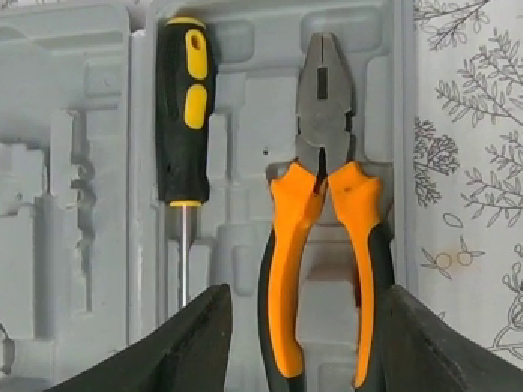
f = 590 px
To reach the screwdriver @ (x=184, y=51), which way would the orange-handled pliers @ (x=323, y=161) need to slide across the image, right or left? left
Tell me if the fingertips are on the left or right side of the grey tool case @ (x=36, y=221) as seen in the image. right
Would the gripper's fingertips be short of the screwdriver @ (x=184, y=51) after a 20 cm push forward? (yes/no) no
